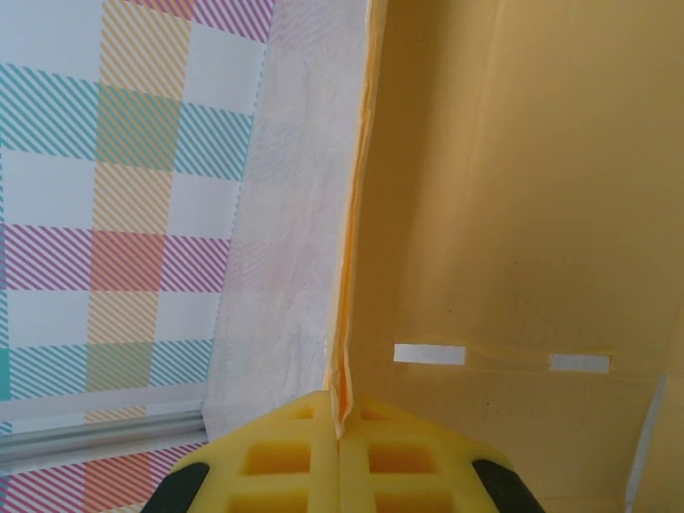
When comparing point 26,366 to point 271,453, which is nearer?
point 271,453

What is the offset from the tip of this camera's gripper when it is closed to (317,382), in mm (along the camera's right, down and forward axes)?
(-15, 64, 241)

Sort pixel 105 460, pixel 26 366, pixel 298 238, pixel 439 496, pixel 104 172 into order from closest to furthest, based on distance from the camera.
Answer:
pixel 439 496 → pixel 298 238 → pixel 104 172 → pixel 26 366 → pixel 105 460

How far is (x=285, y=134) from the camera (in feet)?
1.354

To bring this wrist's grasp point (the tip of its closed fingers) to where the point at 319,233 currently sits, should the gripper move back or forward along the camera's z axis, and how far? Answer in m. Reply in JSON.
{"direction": "forward", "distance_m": 0.251}

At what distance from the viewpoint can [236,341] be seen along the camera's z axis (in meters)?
0.525

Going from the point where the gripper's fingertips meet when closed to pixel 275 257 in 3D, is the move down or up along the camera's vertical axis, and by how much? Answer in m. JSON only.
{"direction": "up", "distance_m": 0.036}

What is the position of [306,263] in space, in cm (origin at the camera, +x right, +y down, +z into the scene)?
(-2.6, 0.5, 36.2)

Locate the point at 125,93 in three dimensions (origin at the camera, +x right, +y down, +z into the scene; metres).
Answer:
(-0.238, -0.186, 0.470)

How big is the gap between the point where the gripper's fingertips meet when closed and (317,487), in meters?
0.036

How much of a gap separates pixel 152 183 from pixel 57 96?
0.431 feet

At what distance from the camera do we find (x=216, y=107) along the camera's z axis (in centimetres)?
51.6

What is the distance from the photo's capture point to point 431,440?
6.9 cm

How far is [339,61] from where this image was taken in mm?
327

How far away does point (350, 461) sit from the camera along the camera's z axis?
6.3 centimetres

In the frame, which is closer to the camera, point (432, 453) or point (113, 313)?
point (432, 453)

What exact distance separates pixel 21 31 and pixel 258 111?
23.9 cm

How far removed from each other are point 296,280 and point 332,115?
0.144 metres

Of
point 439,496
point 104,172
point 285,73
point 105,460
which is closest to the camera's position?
point 439,496

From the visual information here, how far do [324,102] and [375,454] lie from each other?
0.321 metres

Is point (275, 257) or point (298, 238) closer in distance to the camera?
point (298, 238)

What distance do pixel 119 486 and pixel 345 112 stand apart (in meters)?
0.609

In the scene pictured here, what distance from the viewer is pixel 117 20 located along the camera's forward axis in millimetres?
438

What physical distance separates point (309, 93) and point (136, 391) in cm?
53.4

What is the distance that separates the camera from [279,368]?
0.401 m

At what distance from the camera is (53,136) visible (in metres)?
0.461

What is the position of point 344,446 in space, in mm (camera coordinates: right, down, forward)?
(1, 30, 67)
